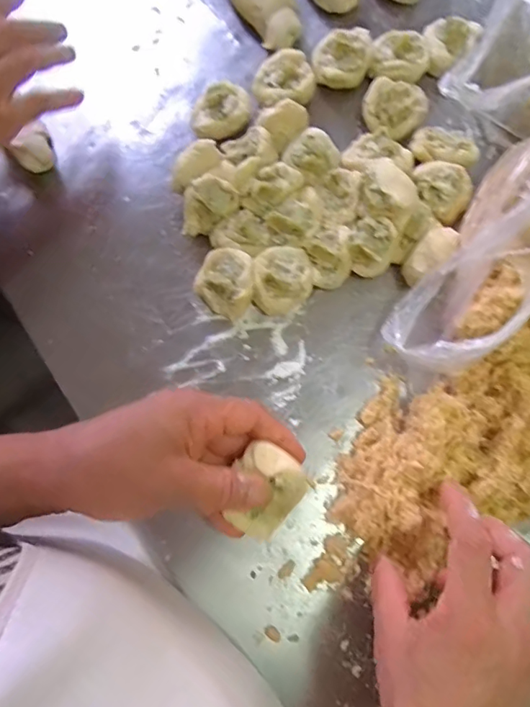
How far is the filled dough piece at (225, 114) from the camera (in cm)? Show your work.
Endpoints: (192, 111), (252, 111)
Real size ≈ 4.9 cm
Size in pixels = 252 - 192 = 60 px
Focal length ≈ 490 px
Distance from the camera = focal length · real size / size in pixels = 490 · 4.9 / 60 = 40.0 cm
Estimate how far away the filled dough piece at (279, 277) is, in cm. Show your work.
Endpoints: (284, 246), (283, 316)
Real size ≈ 5.5 cm
Size in pixels = √((284 - 283)² + (316 - 246)²) = 70 px
Distance from the camera = focal length · real size / size in pixels = 490 · 5.5 / 70 = 38.5 cm
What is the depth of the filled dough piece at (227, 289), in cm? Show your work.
Endpoints: (231, 248), (232, 322)
Real size ≈ 5.8 cm
Size in pixels = √((232 - 231)² + (322 - 248)²) = 74 px
Distance from the camera = focal length · real size / size in pixels = 490 · 5.8 / 74 = 38.4 cm
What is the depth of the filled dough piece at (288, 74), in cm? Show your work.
Endpoints: (252, 84), (316, 84)
Real size ≈ 5.5 cm
Size in pixels = 316 - 252 = 64 px
Distance from the camera = focal length · real size / size in pixels = 490 · 5.5 / 64 = 42.1 cm
